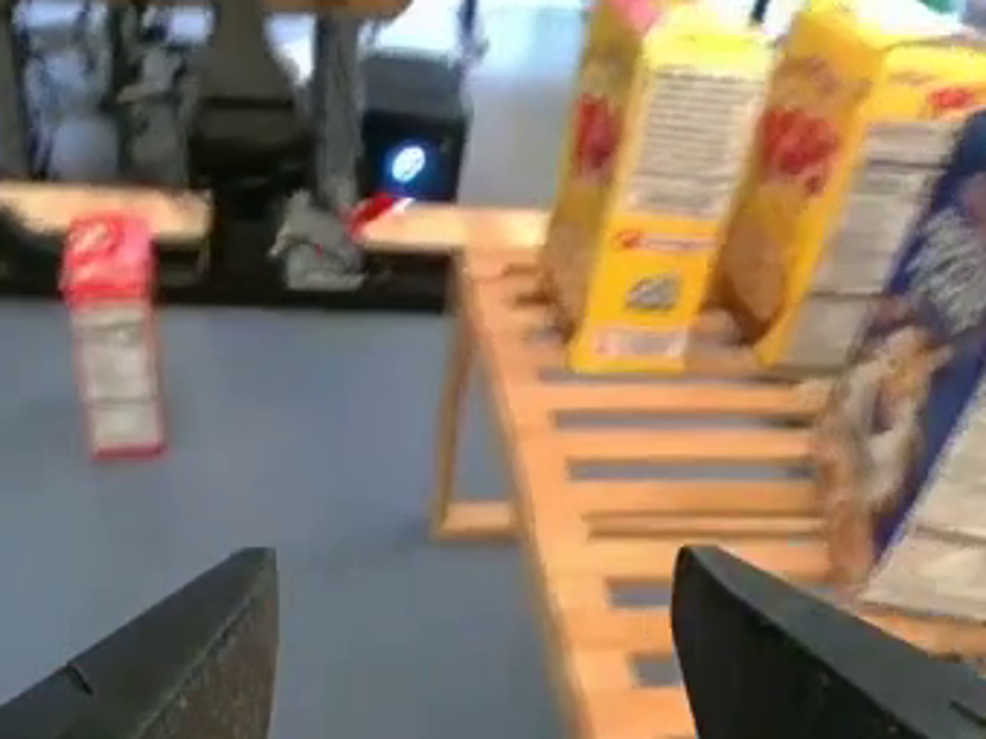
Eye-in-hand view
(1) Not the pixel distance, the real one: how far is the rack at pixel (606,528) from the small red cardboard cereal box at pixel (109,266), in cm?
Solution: about 30.6cm
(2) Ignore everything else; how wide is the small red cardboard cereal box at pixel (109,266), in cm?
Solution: about 4.2cm
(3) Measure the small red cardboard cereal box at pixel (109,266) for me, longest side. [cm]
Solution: about 13.7cm
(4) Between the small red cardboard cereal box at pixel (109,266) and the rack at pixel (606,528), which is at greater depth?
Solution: the small red cardboard cereal box
